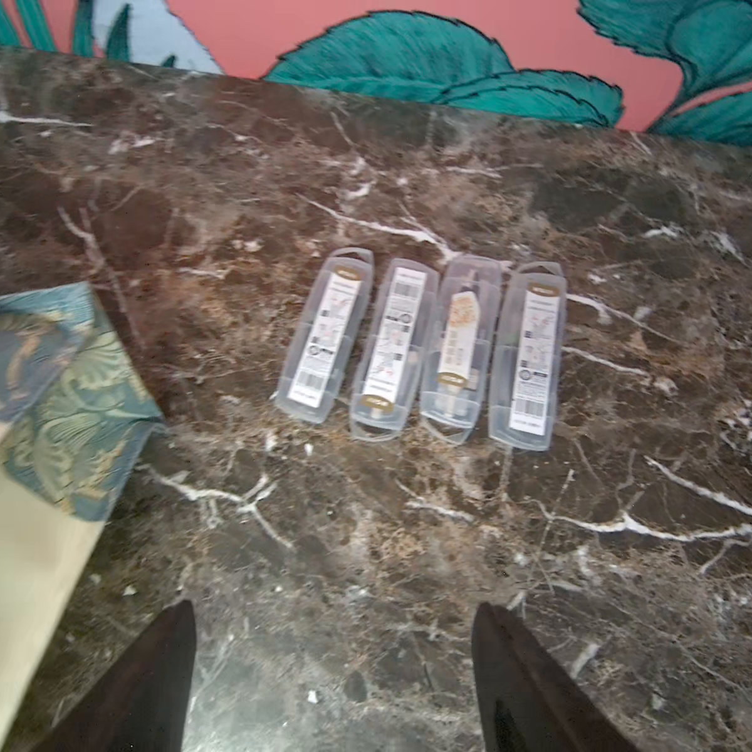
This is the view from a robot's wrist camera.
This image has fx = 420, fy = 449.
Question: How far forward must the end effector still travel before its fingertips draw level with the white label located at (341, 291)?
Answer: 274 millimeters.

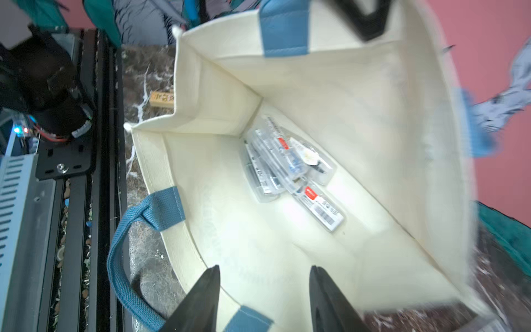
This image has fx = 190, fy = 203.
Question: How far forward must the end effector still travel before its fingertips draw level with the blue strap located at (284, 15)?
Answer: 97 millimeters.

